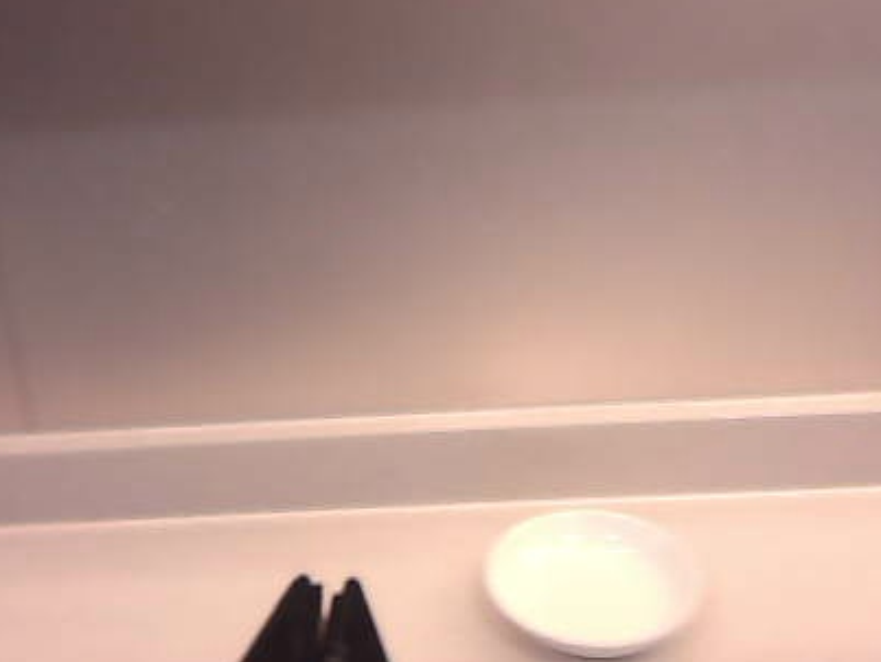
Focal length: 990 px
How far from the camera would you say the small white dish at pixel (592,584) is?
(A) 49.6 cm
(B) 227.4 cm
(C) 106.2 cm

A

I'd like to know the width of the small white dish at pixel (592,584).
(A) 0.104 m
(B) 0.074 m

A

